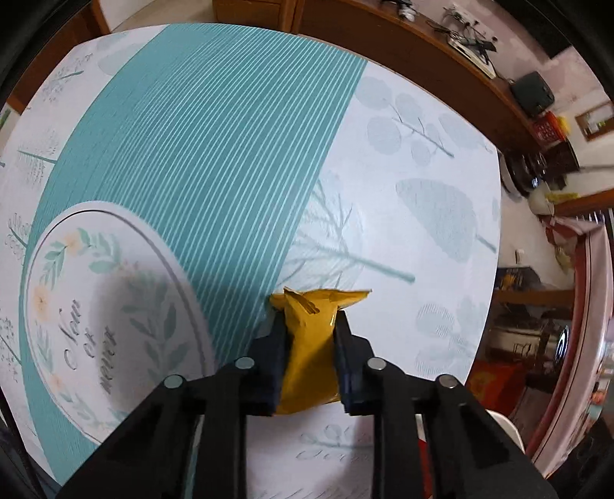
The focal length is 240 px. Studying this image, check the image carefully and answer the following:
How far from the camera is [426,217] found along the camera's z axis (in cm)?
14.6

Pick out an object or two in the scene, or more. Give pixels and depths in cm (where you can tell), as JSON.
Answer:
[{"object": "printed round emblem", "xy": [99, 323]}, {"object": "crumpled yellow wrapper", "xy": [310, 346], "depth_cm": 9.1}]

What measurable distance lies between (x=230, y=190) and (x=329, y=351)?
0.10 m

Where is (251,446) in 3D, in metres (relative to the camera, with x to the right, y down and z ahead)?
(-0.035, 0.120, 0.114)

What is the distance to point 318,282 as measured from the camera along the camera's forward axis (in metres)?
0.13

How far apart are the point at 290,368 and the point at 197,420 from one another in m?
0.04

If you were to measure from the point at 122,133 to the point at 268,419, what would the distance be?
0.714 feet

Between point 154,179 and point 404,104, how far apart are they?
0.642ft

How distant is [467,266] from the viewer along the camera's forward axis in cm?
15.0

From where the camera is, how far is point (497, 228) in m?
0.16

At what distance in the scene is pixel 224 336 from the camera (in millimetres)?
119

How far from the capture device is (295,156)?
13.3 cm

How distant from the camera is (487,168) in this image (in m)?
0.17

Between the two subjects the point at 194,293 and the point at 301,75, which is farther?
the point at 301,75

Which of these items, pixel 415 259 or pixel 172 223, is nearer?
pixel 172 223

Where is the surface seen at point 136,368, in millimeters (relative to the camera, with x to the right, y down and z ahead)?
(-104, 67, 106)

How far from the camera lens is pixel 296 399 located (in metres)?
0.09
